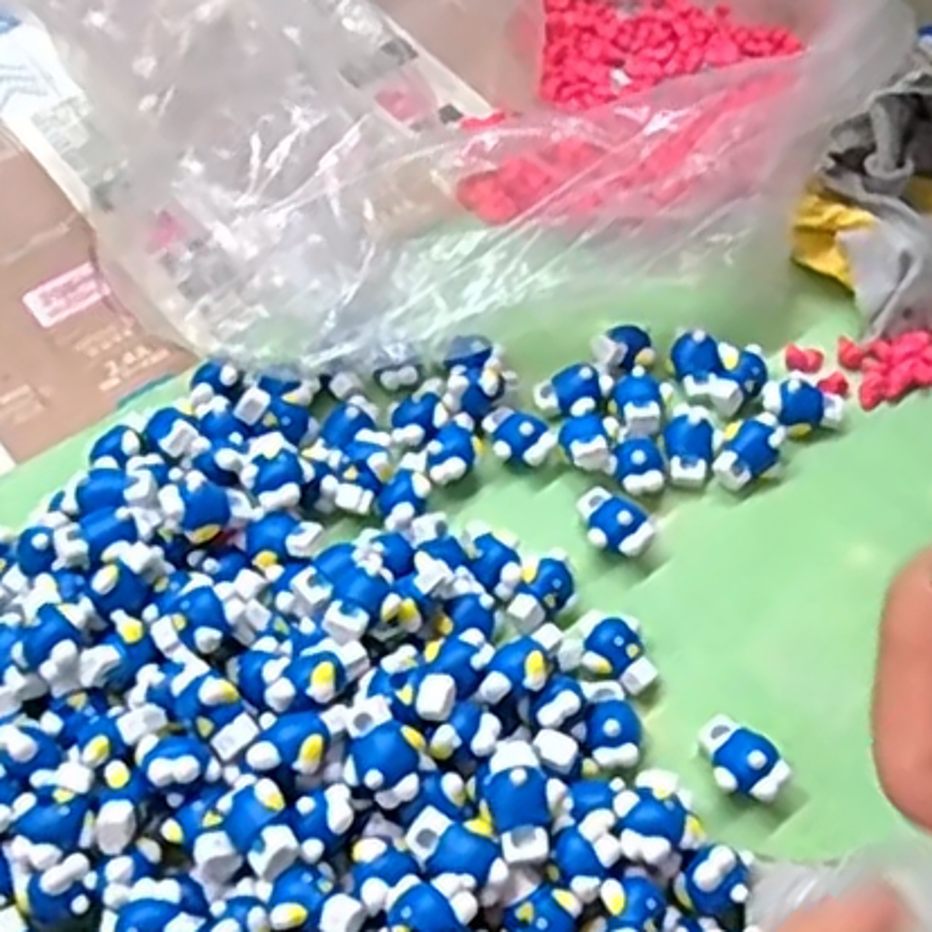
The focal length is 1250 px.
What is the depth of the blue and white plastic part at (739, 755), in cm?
28.4
